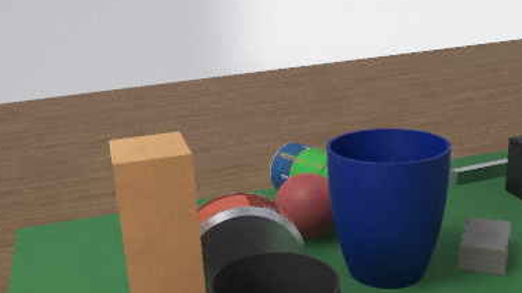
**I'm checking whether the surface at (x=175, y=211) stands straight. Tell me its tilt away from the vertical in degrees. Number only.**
0

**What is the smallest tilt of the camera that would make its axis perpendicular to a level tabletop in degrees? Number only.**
73

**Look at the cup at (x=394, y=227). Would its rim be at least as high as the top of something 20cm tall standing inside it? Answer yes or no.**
no

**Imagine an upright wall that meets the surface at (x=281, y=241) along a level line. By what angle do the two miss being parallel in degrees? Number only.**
0

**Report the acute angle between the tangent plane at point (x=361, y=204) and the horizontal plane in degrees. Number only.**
86

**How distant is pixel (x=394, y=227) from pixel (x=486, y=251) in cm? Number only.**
9

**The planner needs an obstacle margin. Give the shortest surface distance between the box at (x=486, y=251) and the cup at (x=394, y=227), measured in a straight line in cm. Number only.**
2

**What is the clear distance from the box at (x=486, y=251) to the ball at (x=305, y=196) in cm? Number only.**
10

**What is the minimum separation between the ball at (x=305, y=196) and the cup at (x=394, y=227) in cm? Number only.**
2

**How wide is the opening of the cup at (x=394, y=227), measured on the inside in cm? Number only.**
8

